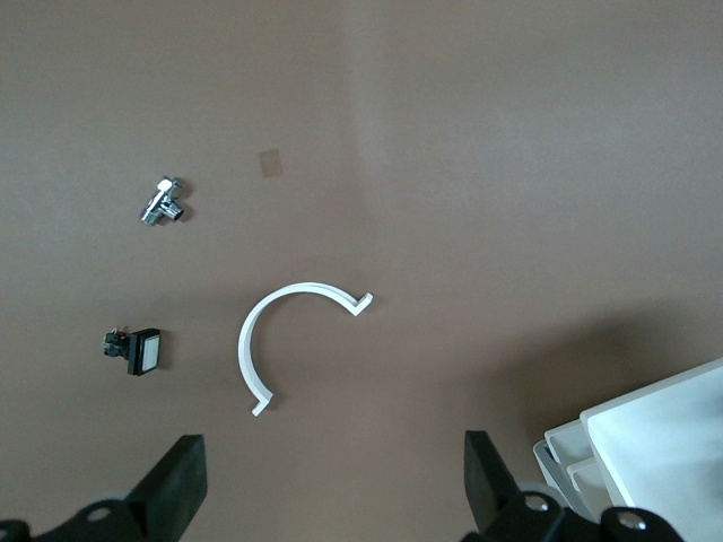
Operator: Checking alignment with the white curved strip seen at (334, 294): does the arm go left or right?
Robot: left
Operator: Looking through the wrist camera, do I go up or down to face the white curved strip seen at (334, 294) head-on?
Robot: up
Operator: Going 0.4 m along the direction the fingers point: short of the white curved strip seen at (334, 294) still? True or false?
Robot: false
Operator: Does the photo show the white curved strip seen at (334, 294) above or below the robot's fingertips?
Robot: above
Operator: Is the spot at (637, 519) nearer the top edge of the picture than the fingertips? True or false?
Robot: false
